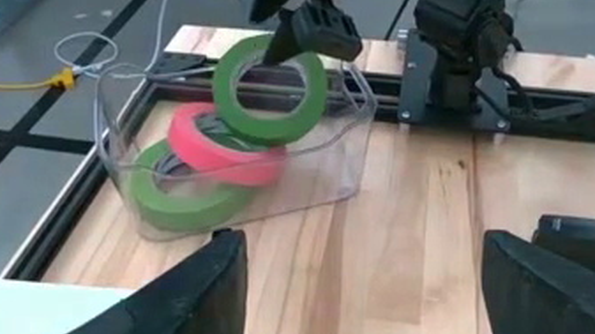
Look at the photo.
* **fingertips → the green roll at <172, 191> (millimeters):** 444
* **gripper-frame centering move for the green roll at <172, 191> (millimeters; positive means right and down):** -146, 152
